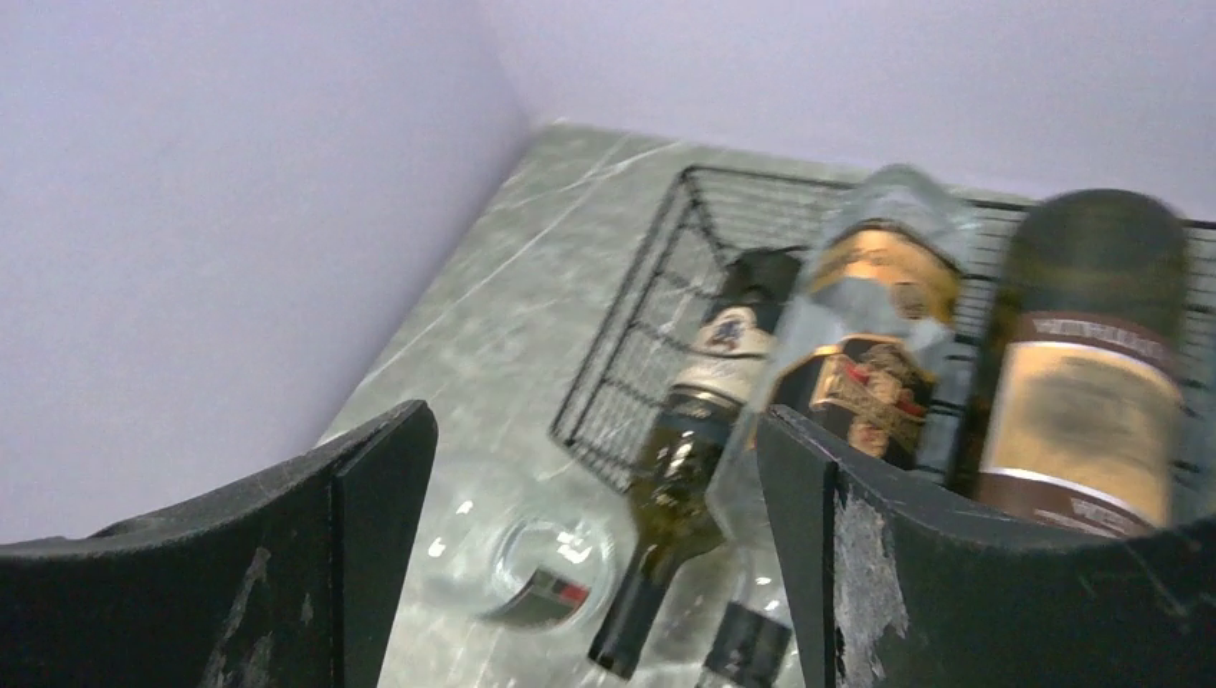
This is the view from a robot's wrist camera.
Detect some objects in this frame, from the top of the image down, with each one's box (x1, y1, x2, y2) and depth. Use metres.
clear glass bottle: [700, 165, 979, 688]; 0.274 m
black wire basket: [551, 166, 1216, 505]; 0.514 m
dark green wine bottle: [948, 189, 1189, 538]; 0.232 m
dark green wine bottle: [588, 249, 802, 679]; 0.391 m
clear glass bottle: [409, 454, 619, 631]; 0.336 m

